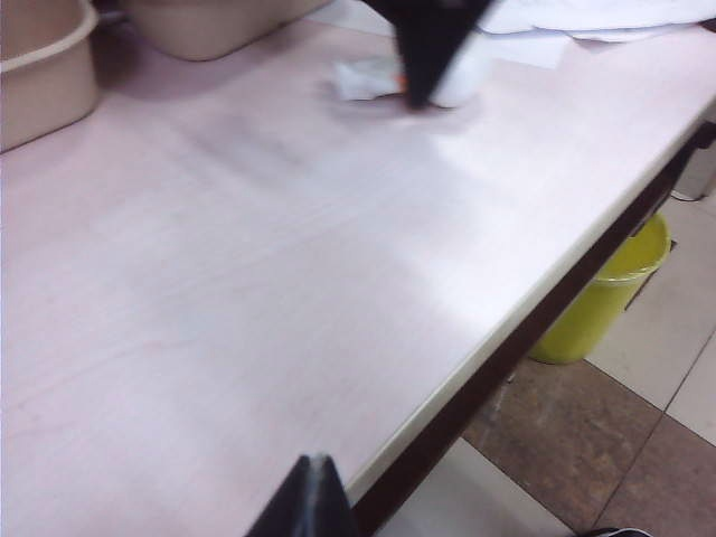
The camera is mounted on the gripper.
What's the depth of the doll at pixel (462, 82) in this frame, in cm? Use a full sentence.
The doll at pixel (462, 82) sits 28.3 centimeters from the camera.
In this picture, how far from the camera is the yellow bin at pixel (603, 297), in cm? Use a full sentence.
The camera sees the yellow bin at pixel (603, 297) at a depth of 80.2 centimeters.
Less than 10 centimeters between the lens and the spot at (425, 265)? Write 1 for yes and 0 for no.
0
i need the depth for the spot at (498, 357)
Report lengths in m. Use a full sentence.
From where the picture was taken, the spot at (498, 357) is about 0.229 meters away.
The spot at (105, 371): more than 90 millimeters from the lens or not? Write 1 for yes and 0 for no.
1
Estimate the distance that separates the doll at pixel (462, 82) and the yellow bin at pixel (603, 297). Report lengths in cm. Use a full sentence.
Between the doll at pixel (462, 82) and the yellow bin at pixel (603, 297), the distance is 62.6 centimeters.
